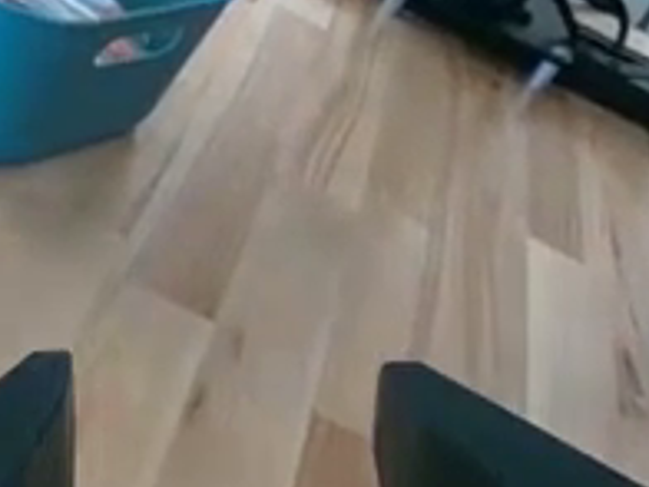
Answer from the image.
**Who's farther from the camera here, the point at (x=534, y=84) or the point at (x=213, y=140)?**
The point at (x=534, y=84), it's more distant.

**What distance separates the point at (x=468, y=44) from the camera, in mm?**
Roughly 730 millimeters.

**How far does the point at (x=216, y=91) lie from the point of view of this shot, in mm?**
534 millimeters, roughly.

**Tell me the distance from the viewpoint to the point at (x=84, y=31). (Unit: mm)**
Estimated at 372 millimeters.

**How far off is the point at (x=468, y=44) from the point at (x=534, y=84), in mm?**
About 50 millimeters apart.

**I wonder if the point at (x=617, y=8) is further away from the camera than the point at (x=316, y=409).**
Yes.

